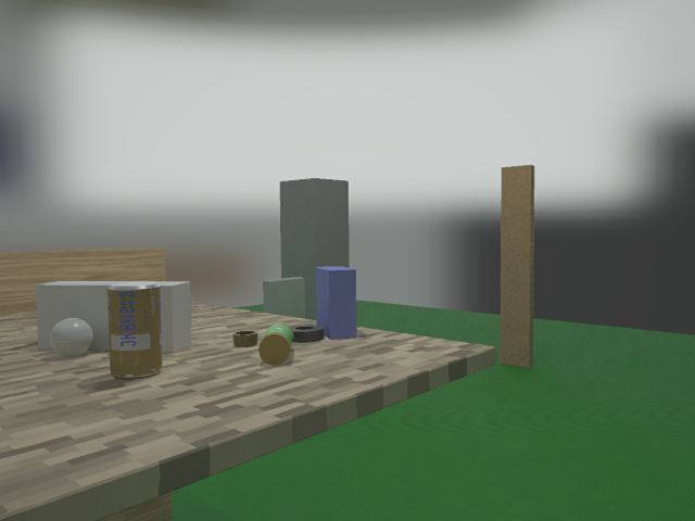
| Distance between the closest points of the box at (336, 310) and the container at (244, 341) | 12.4cm |
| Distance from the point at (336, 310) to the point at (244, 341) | 16.5cm |
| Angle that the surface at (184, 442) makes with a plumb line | 90° |
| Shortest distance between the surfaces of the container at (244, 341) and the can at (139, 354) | 16.1cm |
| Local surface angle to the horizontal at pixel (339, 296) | 90° |
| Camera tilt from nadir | 87° |
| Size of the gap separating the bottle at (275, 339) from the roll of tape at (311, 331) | 1.7cm |
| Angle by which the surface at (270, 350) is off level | 90° |
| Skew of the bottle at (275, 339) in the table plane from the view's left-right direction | 87° |
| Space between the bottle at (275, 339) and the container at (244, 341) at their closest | 2.5cm |
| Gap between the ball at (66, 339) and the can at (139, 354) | 11.5cm |
